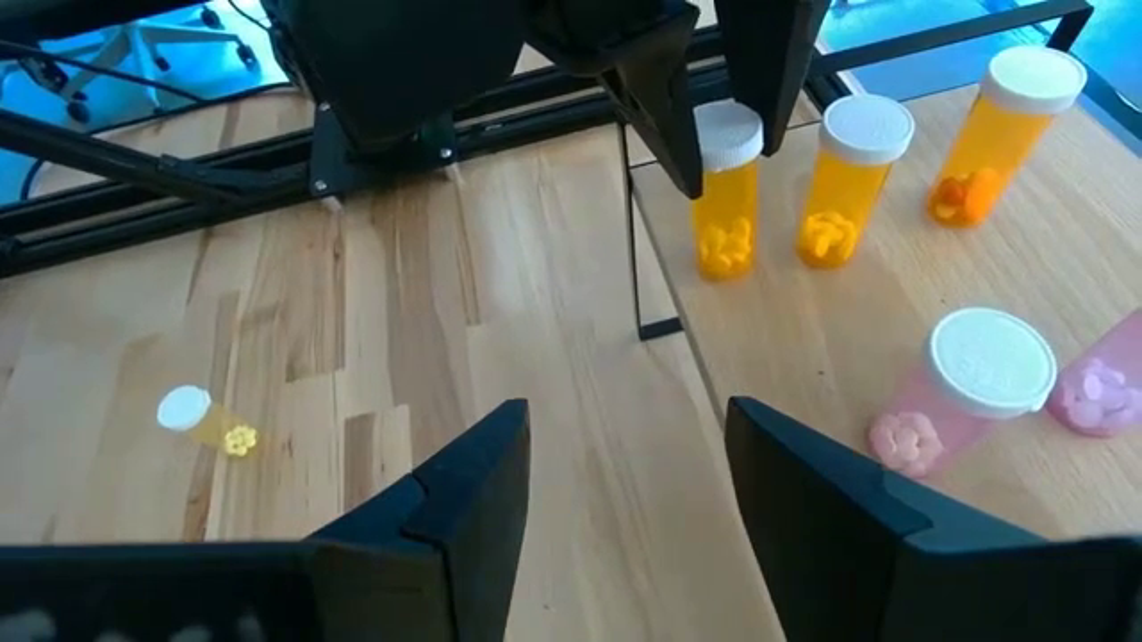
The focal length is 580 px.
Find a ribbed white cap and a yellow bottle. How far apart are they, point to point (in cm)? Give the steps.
Ribbed white cap: pixel (732, 132), depth ≈ 18.5 cm
Yellow bottle: pixel (1032, 82), depth ≈ 18.1 cm
Difference across the image ≈ 9.5 cm
Depth difference = 18.5 - 18.1 = 0.4 cm
Total distance = √(difference across the image² + depth difference²) = √(9.5² + 0.4²) = 9.5 cm
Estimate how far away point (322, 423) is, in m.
0.383
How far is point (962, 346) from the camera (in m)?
0.135
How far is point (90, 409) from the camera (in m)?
0.411
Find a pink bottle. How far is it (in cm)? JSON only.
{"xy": [982, 380], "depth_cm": 13.0}
